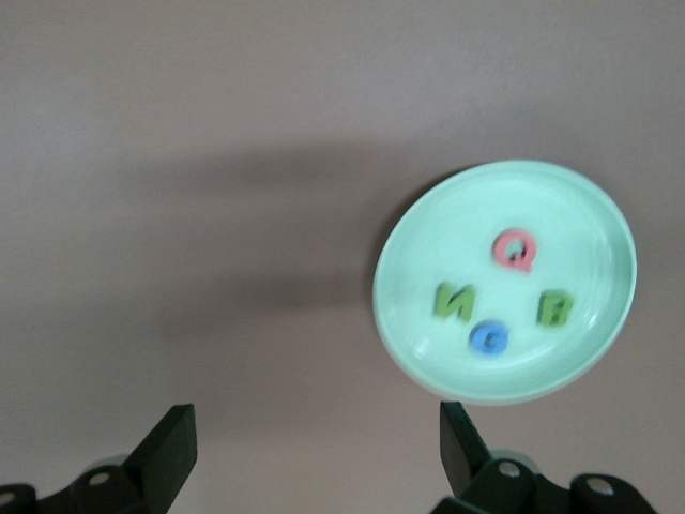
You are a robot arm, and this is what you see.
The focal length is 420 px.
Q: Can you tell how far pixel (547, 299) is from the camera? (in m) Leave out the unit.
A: 0.339
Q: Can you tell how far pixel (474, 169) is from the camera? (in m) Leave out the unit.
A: 0.294
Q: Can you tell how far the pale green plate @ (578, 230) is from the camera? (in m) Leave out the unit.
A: 0.325
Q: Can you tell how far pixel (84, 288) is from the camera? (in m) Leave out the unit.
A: 0.367
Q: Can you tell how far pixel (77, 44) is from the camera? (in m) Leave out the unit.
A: 0.307
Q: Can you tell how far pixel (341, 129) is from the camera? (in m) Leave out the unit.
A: 0.316
